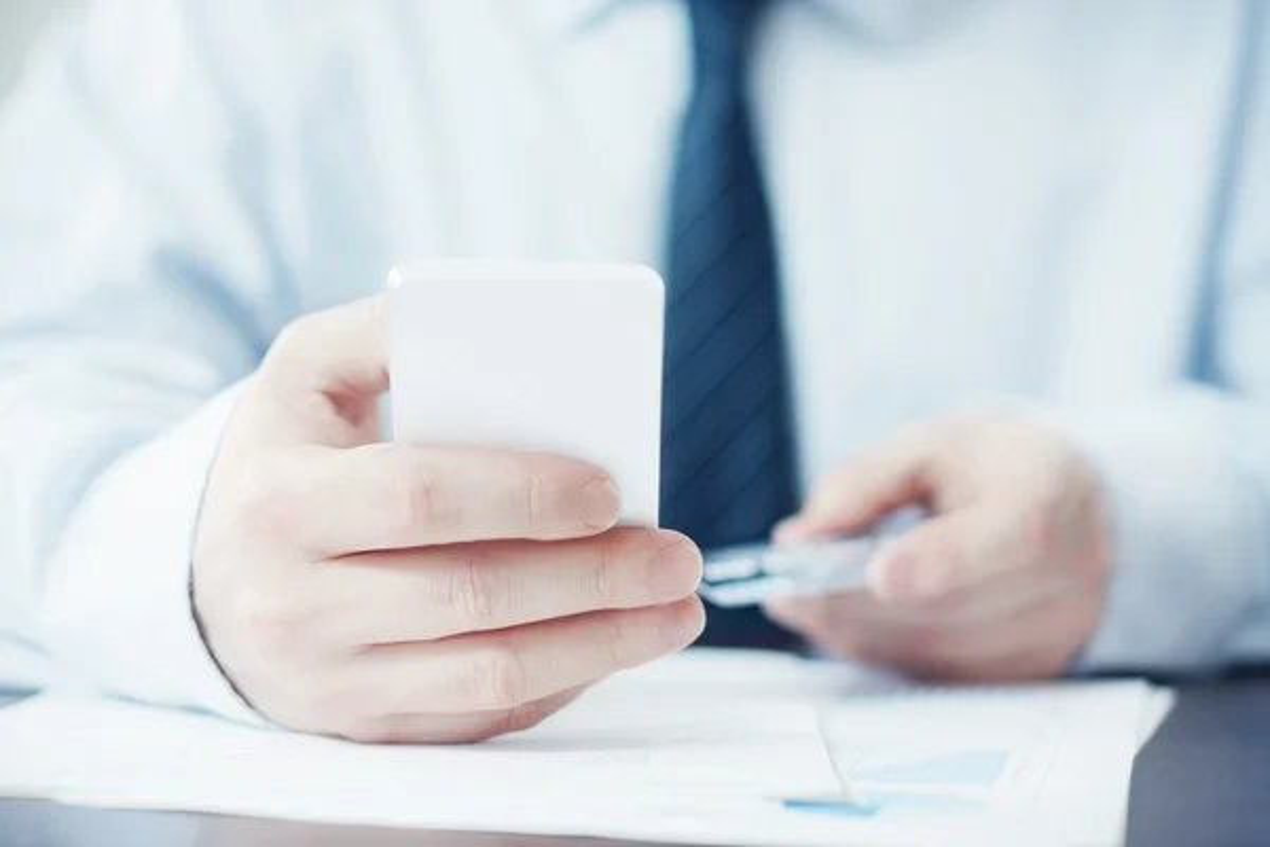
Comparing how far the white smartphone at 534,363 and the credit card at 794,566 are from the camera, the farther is the credit card.
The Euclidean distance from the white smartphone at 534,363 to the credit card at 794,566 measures 7in.
